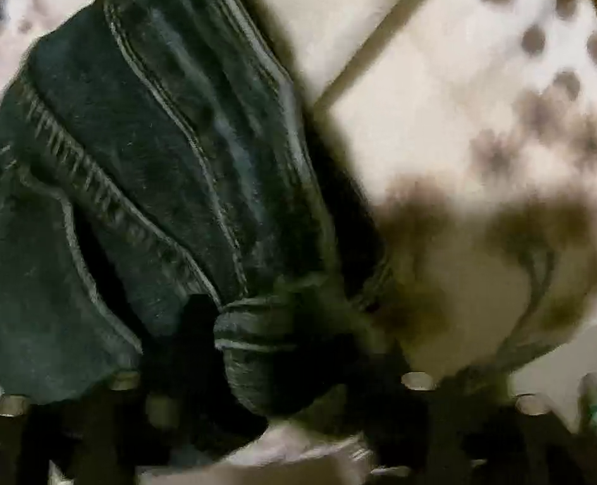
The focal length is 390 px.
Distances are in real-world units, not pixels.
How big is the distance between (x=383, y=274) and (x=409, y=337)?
0.099 feet

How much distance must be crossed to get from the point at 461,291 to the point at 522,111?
0.068 m

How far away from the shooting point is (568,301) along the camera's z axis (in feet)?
0.398

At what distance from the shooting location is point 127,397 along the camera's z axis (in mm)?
76

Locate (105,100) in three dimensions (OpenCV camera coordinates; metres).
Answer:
(-0.066, -0.048, 0.115)

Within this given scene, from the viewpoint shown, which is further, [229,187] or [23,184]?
[23,184]

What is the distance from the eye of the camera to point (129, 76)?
110 millimetres

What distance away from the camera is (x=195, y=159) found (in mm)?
115

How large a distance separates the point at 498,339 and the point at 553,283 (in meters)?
0.031

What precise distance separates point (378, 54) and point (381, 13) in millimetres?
16

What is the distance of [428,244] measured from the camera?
13.5 cm

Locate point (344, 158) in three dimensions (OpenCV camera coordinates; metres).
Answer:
(0.016, -0.030, 0.136)

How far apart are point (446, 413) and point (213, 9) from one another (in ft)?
0.406

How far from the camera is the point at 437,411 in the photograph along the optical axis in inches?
2.84

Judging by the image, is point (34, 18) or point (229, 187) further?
point (34, 18)

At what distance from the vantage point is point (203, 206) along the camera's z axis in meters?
0.119

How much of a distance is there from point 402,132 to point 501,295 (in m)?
0.070

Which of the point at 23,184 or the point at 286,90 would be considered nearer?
the point at 286,90

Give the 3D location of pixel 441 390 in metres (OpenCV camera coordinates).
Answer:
(0.032, 0.034, 0.079)

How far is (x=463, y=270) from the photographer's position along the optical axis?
0.133 m

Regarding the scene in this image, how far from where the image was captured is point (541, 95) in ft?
0.344
